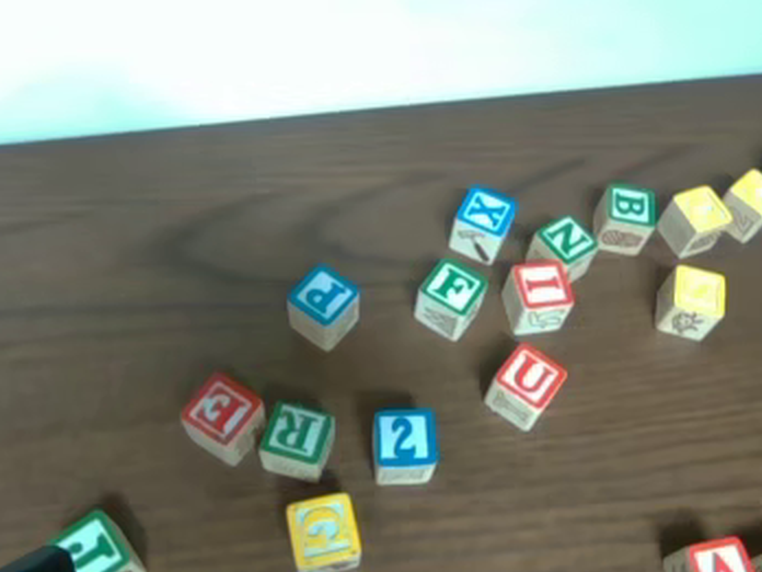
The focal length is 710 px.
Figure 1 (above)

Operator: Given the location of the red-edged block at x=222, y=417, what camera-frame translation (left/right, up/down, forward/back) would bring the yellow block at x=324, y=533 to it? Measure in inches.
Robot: 2.1 to the left, then 2.0 up, then 0.9 forward
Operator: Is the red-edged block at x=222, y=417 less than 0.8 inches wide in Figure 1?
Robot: No
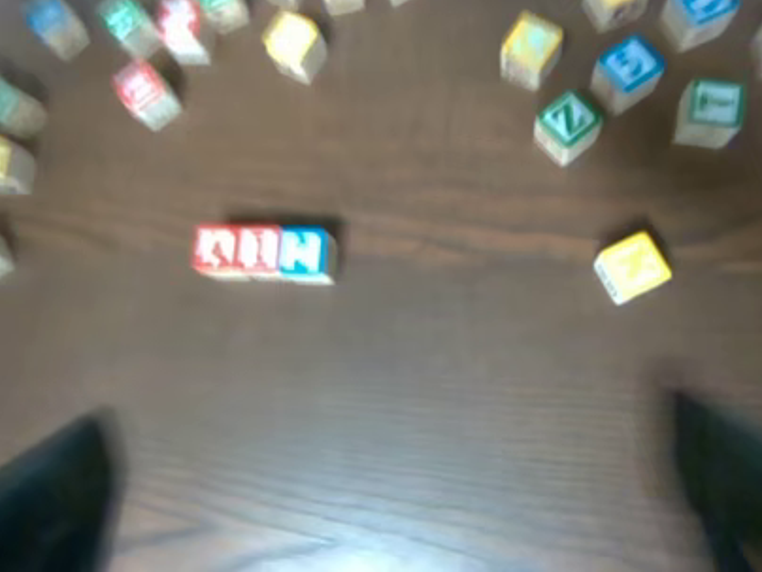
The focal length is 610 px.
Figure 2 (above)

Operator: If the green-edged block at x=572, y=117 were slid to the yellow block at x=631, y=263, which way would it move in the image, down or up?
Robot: down
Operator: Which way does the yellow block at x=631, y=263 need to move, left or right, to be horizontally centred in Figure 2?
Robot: left
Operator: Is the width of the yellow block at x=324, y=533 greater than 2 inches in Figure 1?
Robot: No
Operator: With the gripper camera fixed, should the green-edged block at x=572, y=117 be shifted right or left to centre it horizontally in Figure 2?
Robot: left
